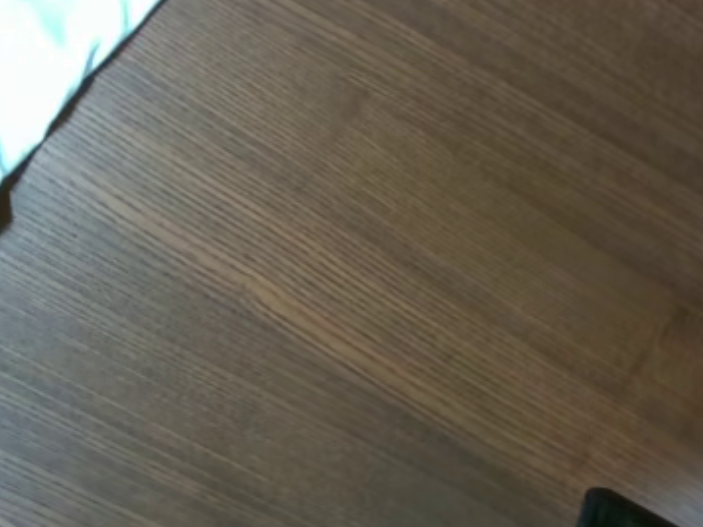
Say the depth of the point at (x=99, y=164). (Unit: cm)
about 23.9 cm
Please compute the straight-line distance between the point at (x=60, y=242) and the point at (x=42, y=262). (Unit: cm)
about 1.0 cm
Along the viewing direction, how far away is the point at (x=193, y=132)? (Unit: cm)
about 24.8 cm
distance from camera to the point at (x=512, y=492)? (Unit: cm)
about 27.5 cm
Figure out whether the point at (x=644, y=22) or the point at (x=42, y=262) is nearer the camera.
the point at (x=42, y=262)
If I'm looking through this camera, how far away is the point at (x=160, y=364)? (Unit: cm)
about 24.2 cm
